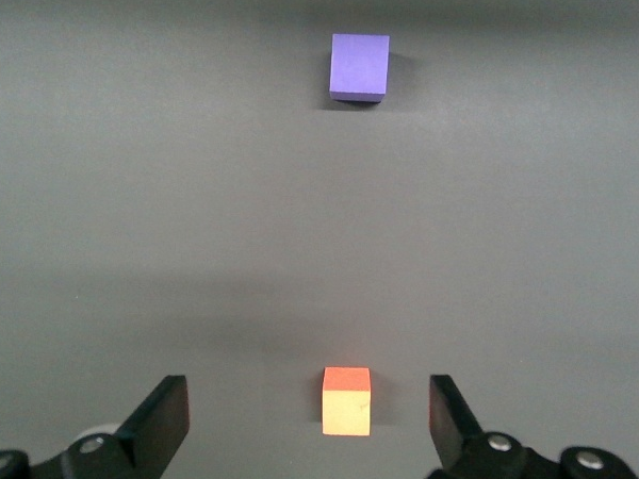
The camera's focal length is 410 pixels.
The purple block located at [359, 67] is at a depth of 0.442 m.
Relative to the camera, the orange block located at [346, 402] sits at a depth of 0.507 m.
In camera coordinates, the point at [596, 76] has a depth of 0.479 m.
By my estimate, the point at [635, 10] is 0.464 m from the camera.
The point at [279, 245] appears at a camera distance of 0.542 m.
Measured from the camera, the point at [597, 331] is 0.531 m away.
By my estimate, the point at [554, 236] is 0.514 m from the camera.
